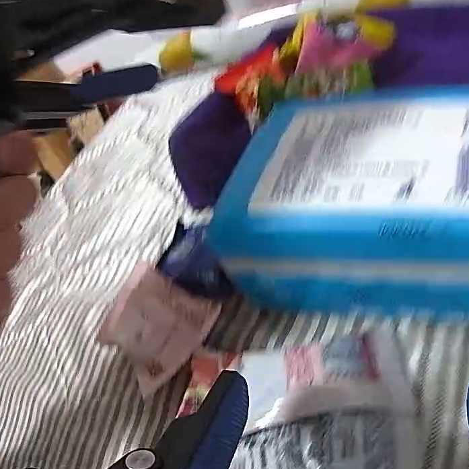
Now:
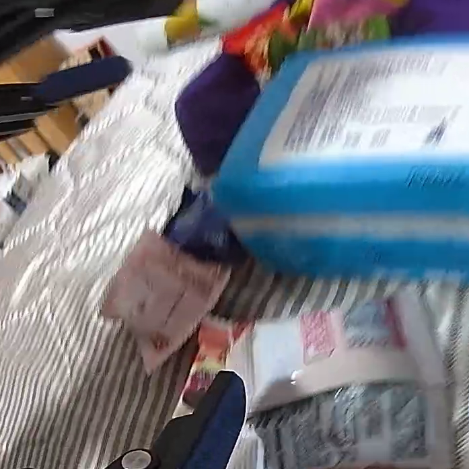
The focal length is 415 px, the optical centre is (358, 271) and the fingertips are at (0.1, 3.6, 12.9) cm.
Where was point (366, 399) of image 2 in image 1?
[341, 425]
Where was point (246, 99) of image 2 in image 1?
[237, 139]
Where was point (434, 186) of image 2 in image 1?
[403, 238]
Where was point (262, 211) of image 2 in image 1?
[250, 253]
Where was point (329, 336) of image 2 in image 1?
[309, 367]
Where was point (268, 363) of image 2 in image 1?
[256, 390]
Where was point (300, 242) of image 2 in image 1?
[285, 281]
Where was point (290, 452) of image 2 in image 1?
out of view
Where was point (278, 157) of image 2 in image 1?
[265, 206]
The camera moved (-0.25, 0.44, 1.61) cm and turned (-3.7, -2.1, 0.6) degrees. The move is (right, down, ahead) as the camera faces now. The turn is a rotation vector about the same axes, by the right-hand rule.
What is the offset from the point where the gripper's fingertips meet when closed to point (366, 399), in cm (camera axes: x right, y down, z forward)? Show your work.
Match in image 1: (341, 425)
Lens distortion: small
Corrected for the turn = (341, 425) rotated by (3.7, 2.1, -0.6) degrees = (358, 395)
Disparity in x = 358 − 366 = -8 px, too small to triangulate
Depth by eye ≈ 11.6 cm
Right of the camera = (x − centre x) × depth / focal length = (366 − 358) × 11.6 / 415 = 0.2 cm
Down from the camera = (y − centre y) × depth / focal length = (399 − 271) × 11.6 / 415 = 3.6 cm
Offset = (right, down, depth) − fingertips = (0.2, 3.6, 11.6) − (0.1, 3.6, 12.9) = (0.1, 0.0, -1.3) cm
Would the fingertips close on that exact spot? yes
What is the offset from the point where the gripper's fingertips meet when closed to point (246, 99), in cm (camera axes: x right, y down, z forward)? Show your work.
Match in image 1: (237, 139)
Lens distortion: too large to triangulate
Depth by eye ≈ 20.9 cm
Right of the camera ≈ -6.2 cm
Down from the camera ≈ -9.5 cm
Offset = (right, down, depth) − fingertips = (-6.2, -9.5, 20.9) − (0.1, 3.6, 12.9) = (-6.3, -13.1, 8.0) cm
Would the fingertips close on that exact spot? no
